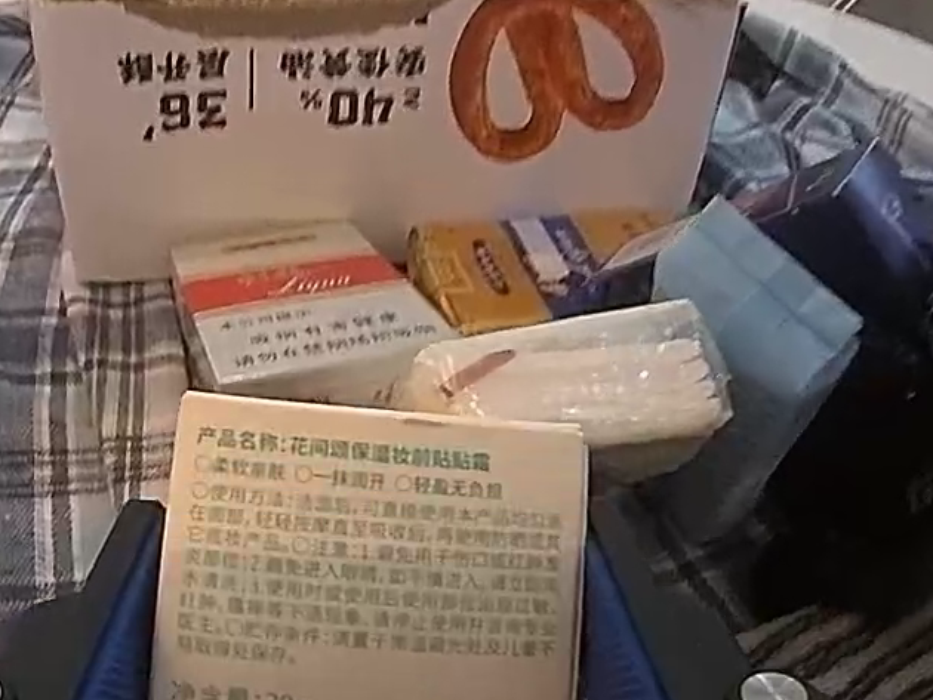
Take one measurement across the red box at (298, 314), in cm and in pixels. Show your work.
Physical span: about 6.1 cm
Opposite edges: (184, 314), (439, 314)
Apparent span = 439 - 184 = 255 px
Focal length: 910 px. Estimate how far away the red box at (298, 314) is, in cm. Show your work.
Distance from the camera = focal length * physical span / apparent span = 910 * 6.1 / 255 = 21.8 cm
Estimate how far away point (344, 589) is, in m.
0.099
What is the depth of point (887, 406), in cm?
16.2
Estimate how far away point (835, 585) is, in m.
0.159
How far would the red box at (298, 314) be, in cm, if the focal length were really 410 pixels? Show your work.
Distance from the camera = focal length * physical span / apparent span = 410 * 6.1 / 255 = 9.8 cm
